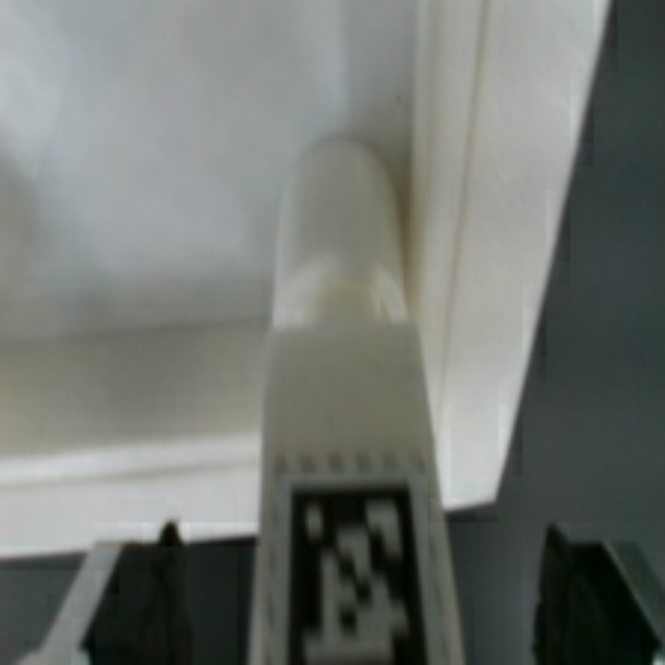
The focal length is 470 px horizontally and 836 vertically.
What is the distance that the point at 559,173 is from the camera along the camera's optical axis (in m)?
0.093

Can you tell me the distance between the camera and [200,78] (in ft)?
0.369

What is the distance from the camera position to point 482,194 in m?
0.096

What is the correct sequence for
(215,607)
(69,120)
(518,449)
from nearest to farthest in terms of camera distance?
1. (69,120)
2. (518,449)
3. (215,607)

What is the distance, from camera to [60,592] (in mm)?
214

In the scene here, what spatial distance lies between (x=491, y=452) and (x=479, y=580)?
0.104 metres

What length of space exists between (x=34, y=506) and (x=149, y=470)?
37mm

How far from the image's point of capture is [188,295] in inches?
5.54

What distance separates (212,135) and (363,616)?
0.081 metres

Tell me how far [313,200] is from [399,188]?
0.089ft

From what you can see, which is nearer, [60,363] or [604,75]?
[604,75]

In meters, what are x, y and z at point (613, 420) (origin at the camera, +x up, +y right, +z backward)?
(-0.019, 0.103, -0.175)

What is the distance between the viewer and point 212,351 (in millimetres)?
142

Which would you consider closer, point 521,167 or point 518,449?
point 521,167

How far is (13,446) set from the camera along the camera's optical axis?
0.131 m

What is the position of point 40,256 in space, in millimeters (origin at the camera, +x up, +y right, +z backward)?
(11, -84, -133)

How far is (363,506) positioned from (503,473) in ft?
0.419

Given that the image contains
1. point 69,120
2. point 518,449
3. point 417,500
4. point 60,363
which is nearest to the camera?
point 417,500

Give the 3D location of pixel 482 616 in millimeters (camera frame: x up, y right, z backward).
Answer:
(-82, 73, -238)

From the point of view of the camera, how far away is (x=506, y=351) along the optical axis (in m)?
0.115

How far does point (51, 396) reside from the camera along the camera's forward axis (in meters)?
0.138

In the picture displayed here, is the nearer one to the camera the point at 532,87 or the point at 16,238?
the point at 532,87

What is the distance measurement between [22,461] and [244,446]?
62 mm
